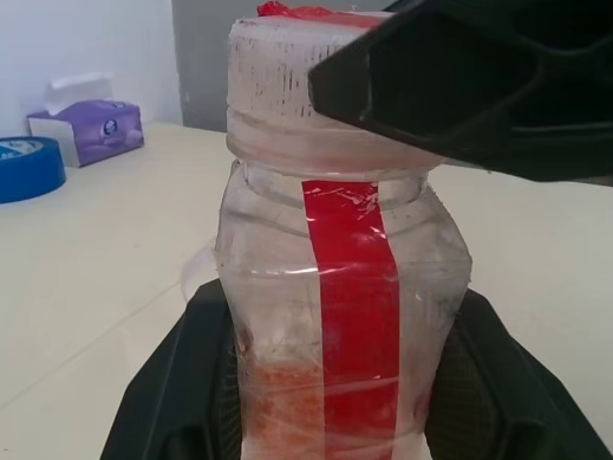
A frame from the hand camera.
- Report the depth value at the drink seen at (295, 433). (in millimeters) Leave out the unit.
= 72
- What's the z-distance of the spot at pixel (183, 75) from the camera? (in millimeters) Leave out the unit.
= 850
- how far away is the bottle seen at (338, 348) from the camera in this shot
(in millimeters) Leave out the unit.
= 65
- Please tell me the depth of the spot at pixel (243, 406) as seen from the camera. (in millimeters) Leave out the unit.
= 74
